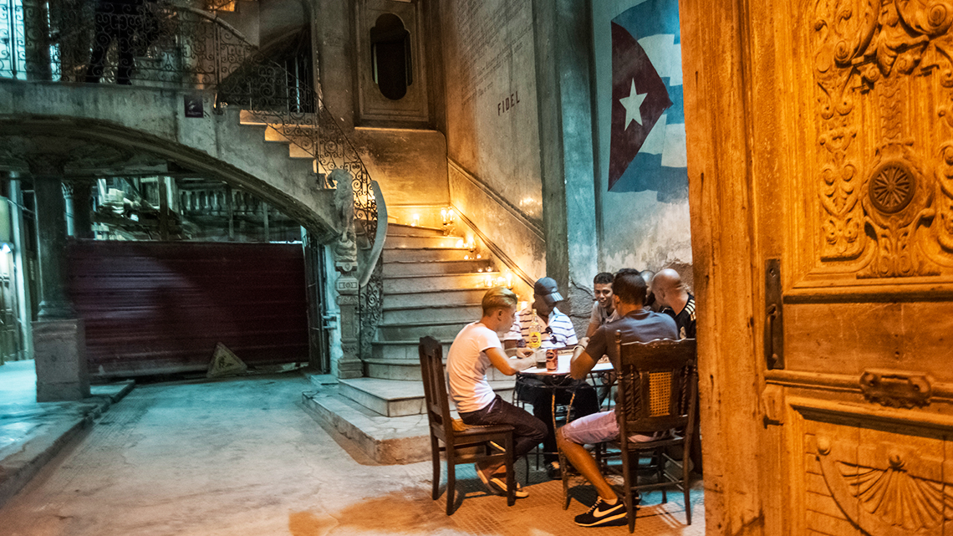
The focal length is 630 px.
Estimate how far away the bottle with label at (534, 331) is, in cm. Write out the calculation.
Endpoints: (535, 309), (531, 348)
Actual size ~ 28.6 cm
Apparent size = sqrt((535 - 531)**2 + (348 - 309)**2) = 39 px
Depth = focal length * actual size / apparent size = 630 * 28.6 / 39 = 462.0 cm
